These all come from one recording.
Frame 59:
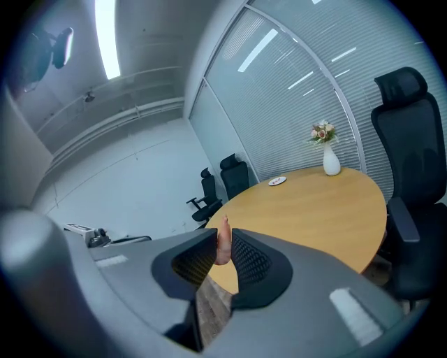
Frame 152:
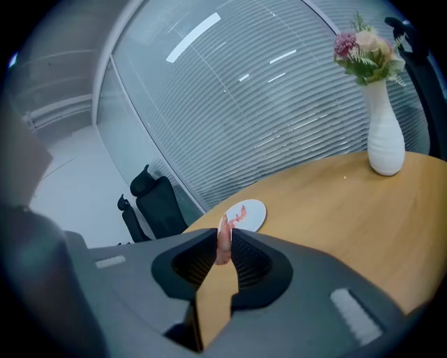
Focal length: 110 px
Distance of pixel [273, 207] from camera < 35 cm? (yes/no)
yes
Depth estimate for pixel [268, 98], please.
32.7 cm
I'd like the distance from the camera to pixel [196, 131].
49.2 cm
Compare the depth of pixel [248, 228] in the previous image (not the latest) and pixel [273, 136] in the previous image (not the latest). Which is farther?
pixel [273, 136] in the previous image (not the latest)
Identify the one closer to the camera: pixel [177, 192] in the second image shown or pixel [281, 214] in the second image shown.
pixel [281, 214] in the second image shown
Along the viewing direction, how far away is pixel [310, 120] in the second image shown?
30.5 cm
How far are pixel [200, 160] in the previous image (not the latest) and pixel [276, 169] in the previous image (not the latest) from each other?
167.3 cm
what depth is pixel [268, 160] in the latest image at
44.5 cm
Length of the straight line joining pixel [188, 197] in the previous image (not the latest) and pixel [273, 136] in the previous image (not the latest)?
189.2 cm
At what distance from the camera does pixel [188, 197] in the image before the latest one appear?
212.3 cm
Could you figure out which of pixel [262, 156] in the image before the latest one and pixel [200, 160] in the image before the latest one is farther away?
pixel [200, 160] in the image before the latest one
